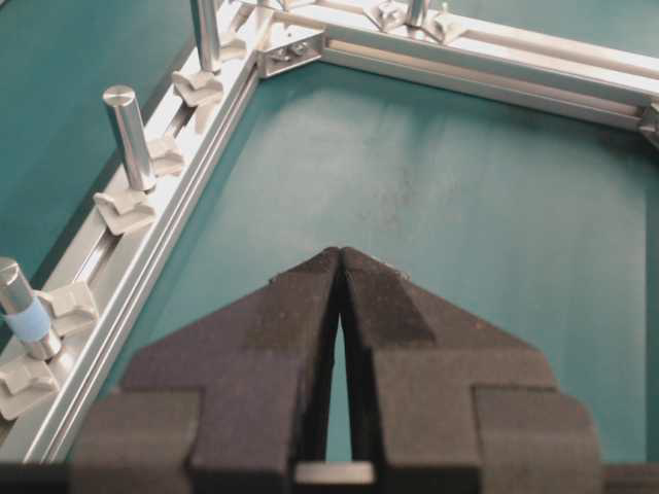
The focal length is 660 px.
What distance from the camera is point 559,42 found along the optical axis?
0.357 metres

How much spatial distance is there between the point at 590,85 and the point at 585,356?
0.153 m

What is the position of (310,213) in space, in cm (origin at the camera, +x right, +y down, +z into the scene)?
(-0.4, -1.4, 31.8)

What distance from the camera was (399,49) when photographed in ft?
1.195

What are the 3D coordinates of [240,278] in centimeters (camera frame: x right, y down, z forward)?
(-3.5, 1.6, 29.4)

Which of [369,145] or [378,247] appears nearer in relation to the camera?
[378,247]

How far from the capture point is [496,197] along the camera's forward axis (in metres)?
0.330

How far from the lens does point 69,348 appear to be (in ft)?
0.784

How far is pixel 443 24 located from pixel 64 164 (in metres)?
0.211

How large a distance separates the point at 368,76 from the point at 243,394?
32.5 centimetres

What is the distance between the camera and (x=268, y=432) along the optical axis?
0.070 meters

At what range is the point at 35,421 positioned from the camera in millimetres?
224

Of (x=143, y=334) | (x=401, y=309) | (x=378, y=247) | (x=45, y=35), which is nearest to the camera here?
(x=401, y=309)

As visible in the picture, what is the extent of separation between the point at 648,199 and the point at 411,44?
148 millimetres

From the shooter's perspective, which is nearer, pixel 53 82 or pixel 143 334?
pixel 143 334

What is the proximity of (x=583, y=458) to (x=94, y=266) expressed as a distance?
0.229 metres

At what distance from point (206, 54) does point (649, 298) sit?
23.8cm

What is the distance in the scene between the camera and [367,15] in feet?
1.179

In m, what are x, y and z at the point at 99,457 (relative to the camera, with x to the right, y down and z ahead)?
(-0.023, 0.022, 0.068)

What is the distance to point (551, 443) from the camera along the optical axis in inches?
2.67

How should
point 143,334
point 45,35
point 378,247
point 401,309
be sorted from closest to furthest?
1. point 401,309
2. point 143,334
3. point 378,247
4. point 45,35

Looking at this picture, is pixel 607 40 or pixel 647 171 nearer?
pixel 647 171

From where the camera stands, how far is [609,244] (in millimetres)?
317
